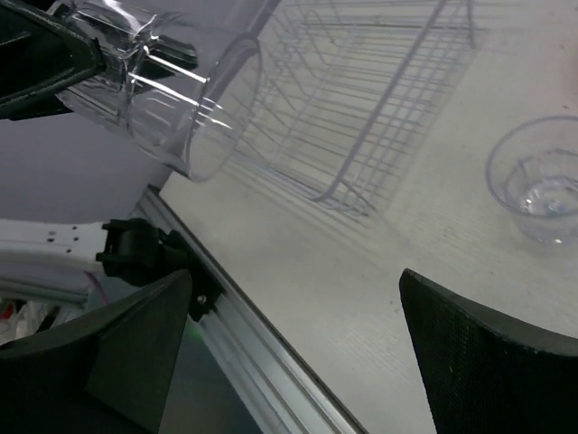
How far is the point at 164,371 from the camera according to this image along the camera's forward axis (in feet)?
0.395

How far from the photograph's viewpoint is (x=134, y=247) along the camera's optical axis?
1.612 feet

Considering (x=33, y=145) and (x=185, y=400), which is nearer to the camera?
(x=185, y=400)

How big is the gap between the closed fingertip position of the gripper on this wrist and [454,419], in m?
0.078

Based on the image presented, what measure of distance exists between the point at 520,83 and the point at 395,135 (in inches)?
5.50

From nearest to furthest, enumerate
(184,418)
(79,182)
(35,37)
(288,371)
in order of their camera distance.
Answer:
(35,37) < (288,371) < (184,418) < (79,182)

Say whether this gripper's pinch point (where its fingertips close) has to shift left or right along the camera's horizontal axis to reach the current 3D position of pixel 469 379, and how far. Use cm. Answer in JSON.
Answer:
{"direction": "right", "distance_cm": 4.5}

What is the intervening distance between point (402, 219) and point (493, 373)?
0.341 m

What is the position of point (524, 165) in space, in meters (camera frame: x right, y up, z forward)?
(0.226, 0.057, 0.348)

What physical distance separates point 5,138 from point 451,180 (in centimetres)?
72.0

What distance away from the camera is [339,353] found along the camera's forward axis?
15.71 inches

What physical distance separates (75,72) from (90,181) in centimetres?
67.3

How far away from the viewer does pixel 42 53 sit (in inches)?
5.65

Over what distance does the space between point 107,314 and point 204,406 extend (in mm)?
459

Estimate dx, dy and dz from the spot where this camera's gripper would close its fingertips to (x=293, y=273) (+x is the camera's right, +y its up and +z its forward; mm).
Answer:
(-2, -50, 327)

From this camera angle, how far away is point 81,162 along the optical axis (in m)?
0.703

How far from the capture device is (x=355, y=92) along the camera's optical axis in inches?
20.46

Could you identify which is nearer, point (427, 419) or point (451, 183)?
point (427, 419)

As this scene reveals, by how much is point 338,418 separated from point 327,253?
186 mm

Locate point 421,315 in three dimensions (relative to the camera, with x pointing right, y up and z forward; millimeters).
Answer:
(44, -32, 124)

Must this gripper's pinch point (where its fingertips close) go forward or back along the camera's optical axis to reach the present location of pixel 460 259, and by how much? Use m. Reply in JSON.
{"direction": "forward", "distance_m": 0.207}

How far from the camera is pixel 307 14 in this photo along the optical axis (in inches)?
26.15

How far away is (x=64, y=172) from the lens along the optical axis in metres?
0.692

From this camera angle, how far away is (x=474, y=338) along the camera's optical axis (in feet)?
0.283

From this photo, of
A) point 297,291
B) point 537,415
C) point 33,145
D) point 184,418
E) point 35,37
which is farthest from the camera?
point 33,145

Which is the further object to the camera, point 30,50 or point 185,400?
point 185,400

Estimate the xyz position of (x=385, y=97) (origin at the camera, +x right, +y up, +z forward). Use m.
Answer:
(0.087, 0.123, 0.348)
